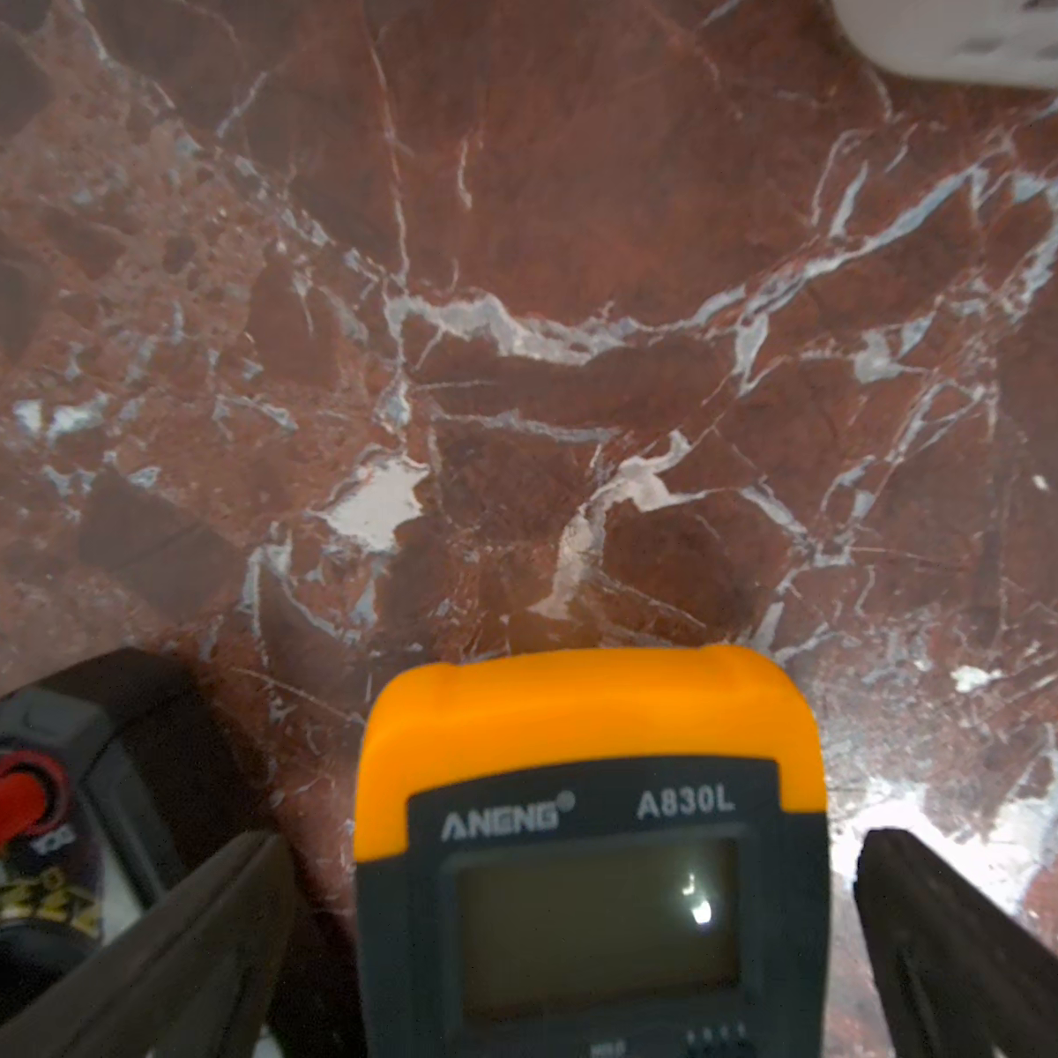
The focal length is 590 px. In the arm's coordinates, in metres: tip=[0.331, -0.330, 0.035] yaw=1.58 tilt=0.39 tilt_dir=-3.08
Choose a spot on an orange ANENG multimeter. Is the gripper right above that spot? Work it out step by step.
Orange ANENG multimeter: at (592, 824)
Where the gripper would land: (571, 861)
Gap right in the image ≈ 0.003 m
Gap up in the image ≈ 0.013 m
Image right, in the arm's axes = (cos(yaw), sin(yaw)) = (cos(1.58), sin(1.58)) = (-0.009, 1.000)
Image up, in the arm's axes = (-sin(yaw), cos(yaw)) = (-1.000, -0.009)
Move = gap right * image right + gap up * image up = 0.003 * (-0.009, 1.000) + 0.013 * (-1.000, -0.009) = (-0.013, 0.003) m
Target = tip + move = (0.331, -0.330) + (-0.013, 0.003) = (0.318, -0.327) m
Distance to move = sqrt((-0.013)^2 + 0.003^2) = 0.013 m
Lined up (within 0.02 m)? 0.013 < 0.02, so yes
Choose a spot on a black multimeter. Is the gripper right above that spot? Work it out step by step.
Black multimeter: at (113, 706)
Where the gripper would land: (571, 861)
Gap right in the image ≈ -0.074 m
Gap up in the image ≈ 0.024 m
Image right, in the arm's axes = (cos(yaw), sin(yaw)) = (cos(1.58), sin(1.58)) = (-0.009, 1.000)
Image up, in the arm's axes = (-sin(yaw), cos(yaw)) = (-1.000, -0.009)
Move = gap right * image right + gap up * image up = -0.074 * (-0.009, 1.000) + 0.024 * (-1.000, -0.009) = (-0.023, -0.074) m
Target = tip + move = (0.331, -0.330) + (-0.023, -0.074) = (0.308, -0.404) m
Distance to move = sqrt((-0.023)^2 + (-0.074)^2) = 0.077 m
Lined up (within 0.02 m)? 0.077 >= 0.02, so no
